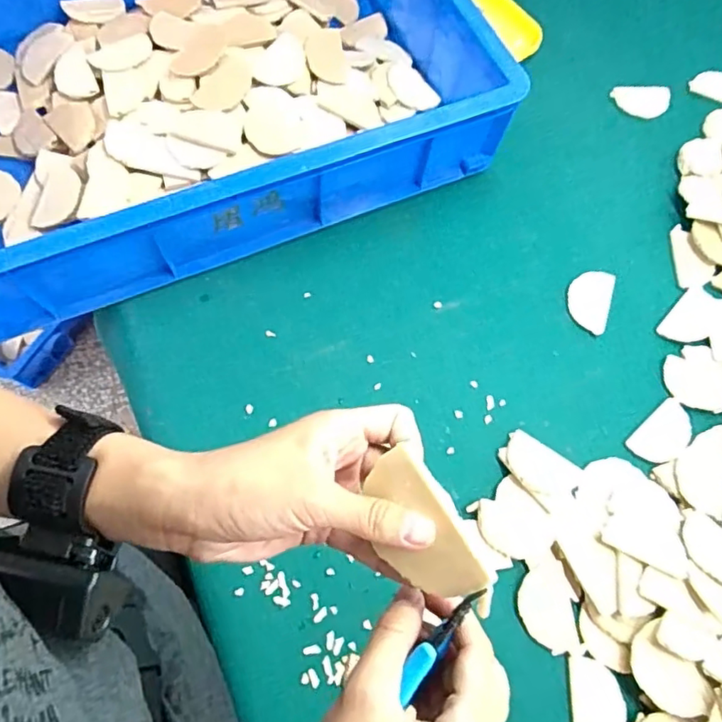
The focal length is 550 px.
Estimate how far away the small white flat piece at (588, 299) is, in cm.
58.7
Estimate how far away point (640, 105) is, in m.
0.68
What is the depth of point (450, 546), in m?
0.25
